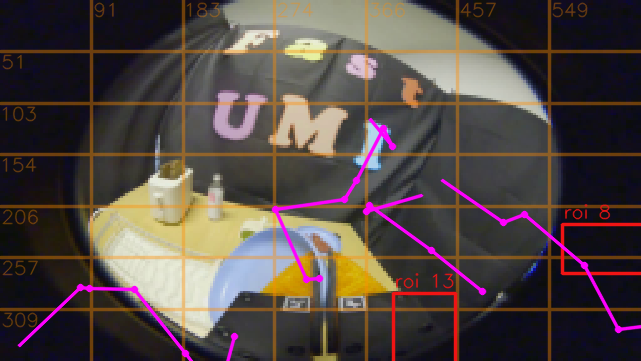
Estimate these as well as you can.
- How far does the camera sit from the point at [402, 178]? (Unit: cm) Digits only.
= 101.5
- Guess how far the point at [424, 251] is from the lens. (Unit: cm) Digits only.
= 81.1
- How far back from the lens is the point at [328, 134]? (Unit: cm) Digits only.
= 89.5
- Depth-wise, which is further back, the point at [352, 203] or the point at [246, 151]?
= point at [352, 203]
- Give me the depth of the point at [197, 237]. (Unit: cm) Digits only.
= 43.0
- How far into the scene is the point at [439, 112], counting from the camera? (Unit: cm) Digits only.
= 93.7
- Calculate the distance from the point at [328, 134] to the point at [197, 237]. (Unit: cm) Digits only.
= 86.4
